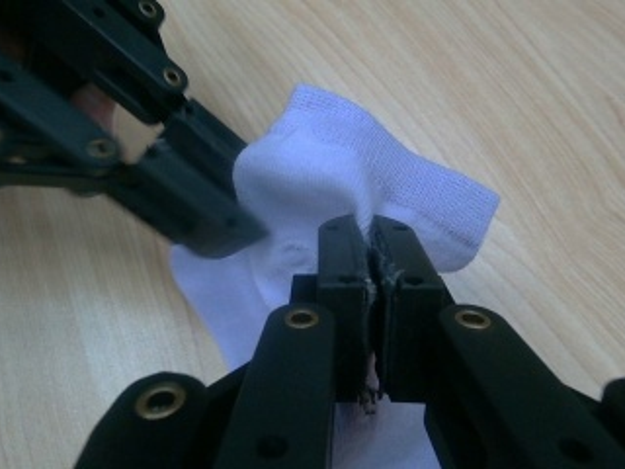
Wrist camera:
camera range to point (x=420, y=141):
0.20 m
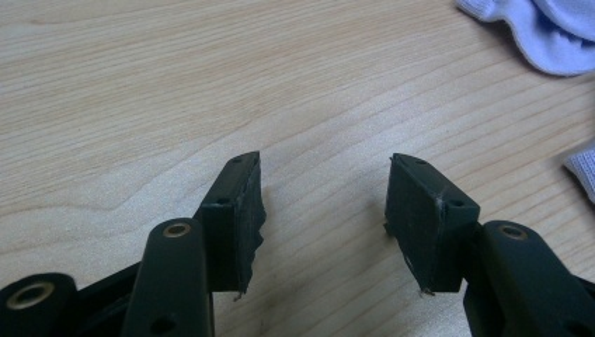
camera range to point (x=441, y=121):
0.13 m
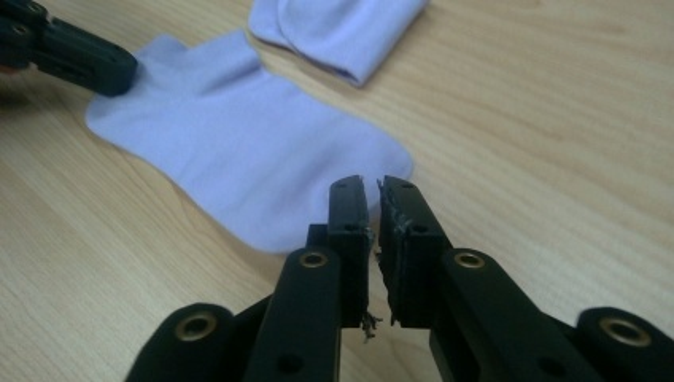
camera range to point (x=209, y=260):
0.15 m
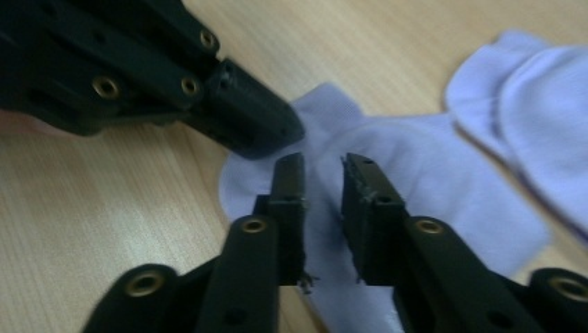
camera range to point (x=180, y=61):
0.10 m
